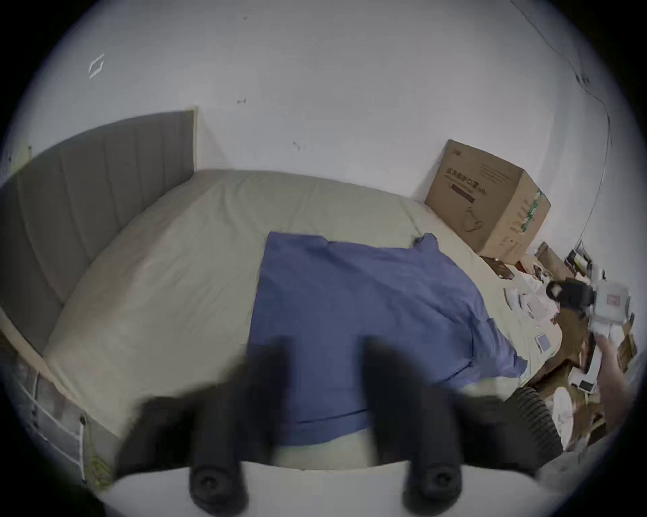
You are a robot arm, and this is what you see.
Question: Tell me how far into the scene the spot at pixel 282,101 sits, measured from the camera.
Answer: Approx. 29.5 in.

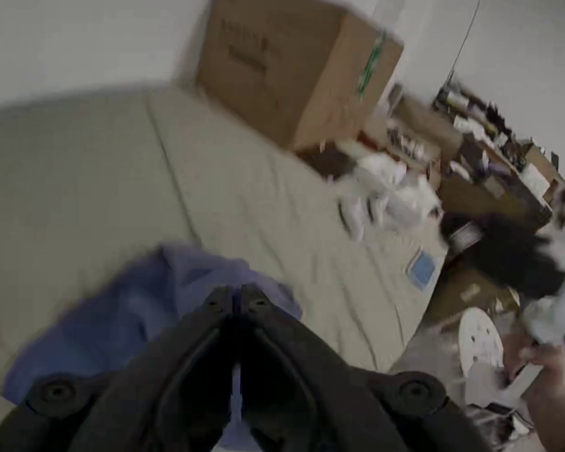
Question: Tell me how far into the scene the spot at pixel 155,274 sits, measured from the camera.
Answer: Approx. 13.8 in.

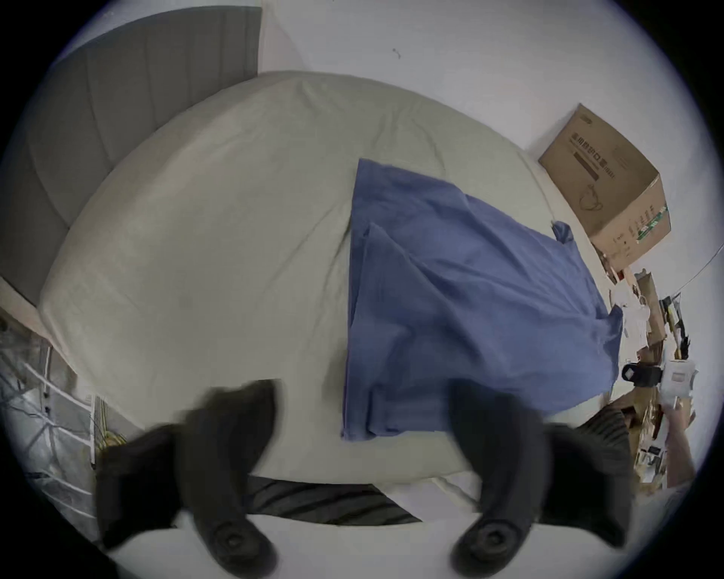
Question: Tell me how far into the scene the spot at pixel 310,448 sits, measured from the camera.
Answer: Approx. 4.8 in.

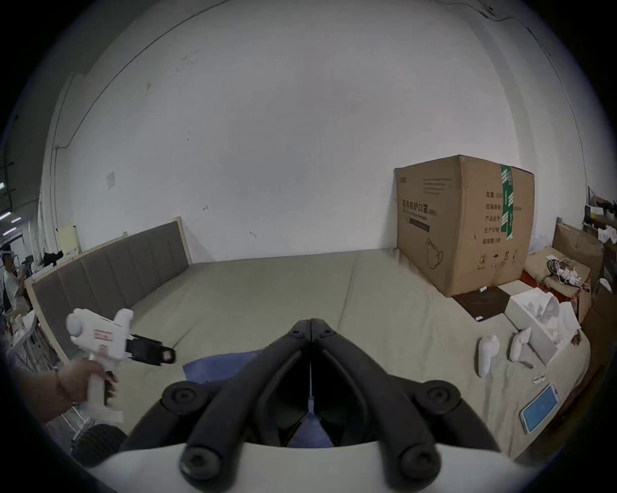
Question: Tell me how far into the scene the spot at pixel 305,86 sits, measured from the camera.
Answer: Approx. 33.1 in.

